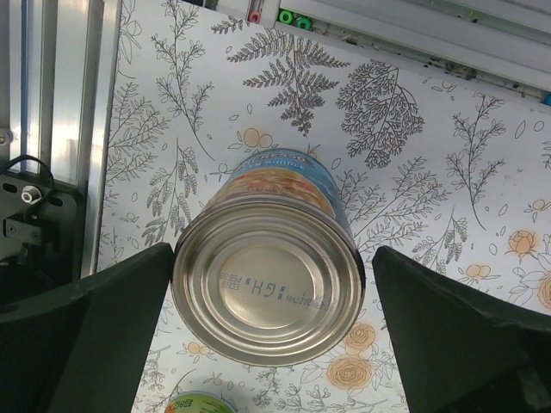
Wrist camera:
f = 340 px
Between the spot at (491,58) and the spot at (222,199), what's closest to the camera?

Closer: the spot at (222,199)

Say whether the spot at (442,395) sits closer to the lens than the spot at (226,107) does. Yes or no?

yes

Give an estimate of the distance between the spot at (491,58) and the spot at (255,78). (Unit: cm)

About 15.6 centimeters, straight-line.

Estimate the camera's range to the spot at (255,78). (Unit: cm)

Close to 21.7 centimeters.

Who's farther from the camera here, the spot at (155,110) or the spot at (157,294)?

The spot at (155,110) is deeper.

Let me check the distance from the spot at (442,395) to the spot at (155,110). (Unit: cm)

Around 22.4 centimeters, point to point.

